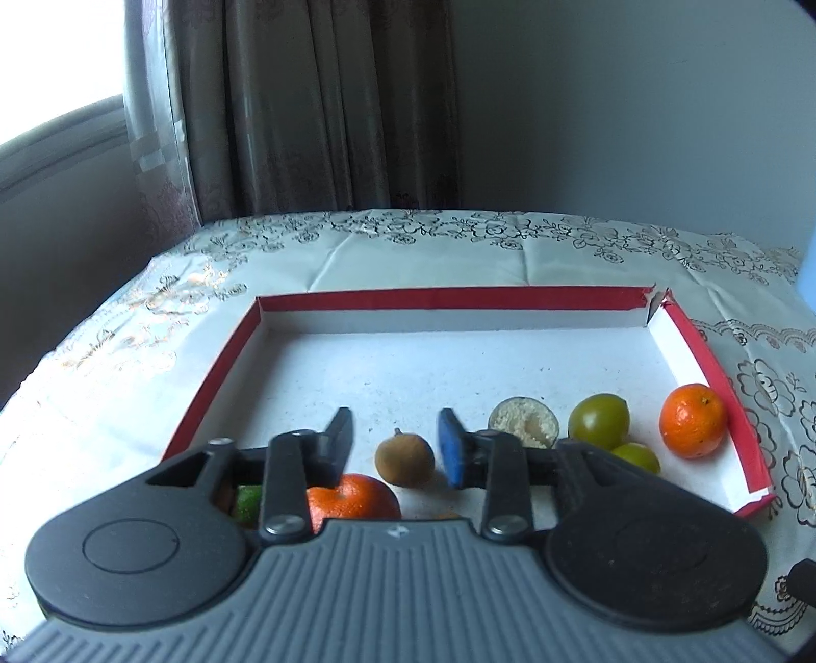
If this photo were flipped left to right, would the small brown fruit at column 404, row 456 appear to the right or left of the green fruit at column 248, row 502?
Left
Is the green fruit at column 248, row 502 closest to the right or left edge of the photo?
Left
